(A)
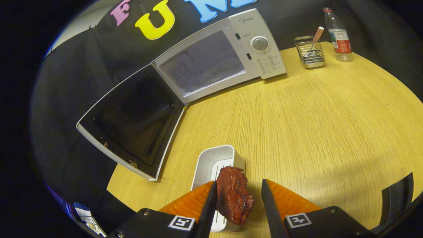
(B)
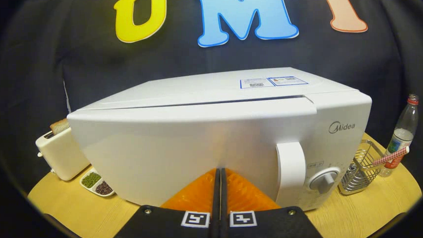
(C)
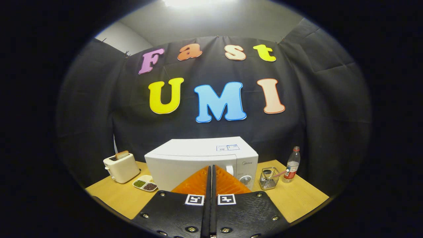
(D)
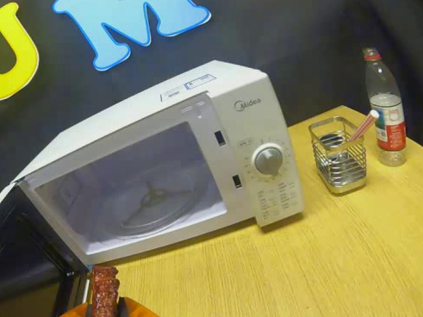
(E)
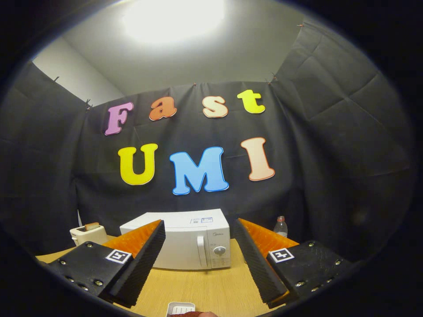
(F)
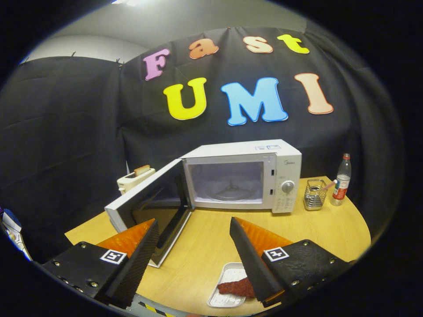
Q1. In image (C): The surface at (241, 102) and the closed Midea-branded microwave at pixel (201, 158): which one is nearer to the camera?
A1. the closed Midea-branded microwave at pixel (201, 158)

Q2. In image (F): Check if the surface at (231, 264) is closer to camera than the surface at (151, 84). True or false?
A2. true

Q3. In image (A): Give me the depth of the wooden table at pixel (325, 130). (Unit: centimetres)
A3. 17.5 cm

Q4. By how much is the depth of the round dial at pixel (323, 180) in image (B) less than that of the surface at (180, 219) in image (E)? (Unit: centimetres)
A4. 39.2 cm

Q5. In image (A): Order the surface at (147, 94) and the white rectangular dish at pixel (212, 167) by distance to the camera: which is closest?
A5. the white rectangular dish at pixel (212, 167)

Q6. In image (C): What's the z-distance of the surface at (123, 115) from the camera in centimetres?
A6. 69.3 cm

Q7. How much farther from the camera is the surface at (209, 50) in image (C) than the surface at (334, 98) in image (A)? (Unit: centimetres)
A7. 54.6 cm

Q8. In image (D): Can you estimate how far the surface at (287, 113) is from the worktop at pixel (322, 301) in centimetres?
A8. 54.9 cm

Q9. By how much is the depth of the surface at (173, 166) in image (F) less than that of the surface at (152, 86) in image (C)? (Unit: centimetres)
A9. 32.1 cm

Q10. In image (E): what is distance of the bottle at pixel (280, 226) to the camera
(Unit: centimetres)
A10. 45.1 cm

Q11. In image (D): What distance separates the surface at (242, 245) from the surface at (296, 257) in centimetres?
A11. 9.3 cm

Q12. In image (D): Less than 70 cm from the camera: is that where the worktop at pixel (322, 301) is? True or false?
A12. true

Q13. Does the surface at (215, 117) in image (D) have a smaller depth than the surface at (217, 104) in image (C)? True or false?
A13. true

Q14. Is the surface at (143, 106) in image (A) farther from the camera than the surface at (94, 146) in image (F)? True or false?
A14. false

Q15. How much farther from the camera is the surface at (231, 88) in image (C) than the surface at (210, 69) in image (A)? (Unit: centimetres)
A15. 26.5 cm

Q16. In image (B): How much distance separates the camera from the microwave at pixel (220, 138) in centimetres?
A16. 12.8 cm

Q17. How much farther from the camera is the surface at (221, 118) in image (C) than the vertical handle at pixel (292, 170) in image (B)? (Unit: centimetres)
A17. 61.5 cm

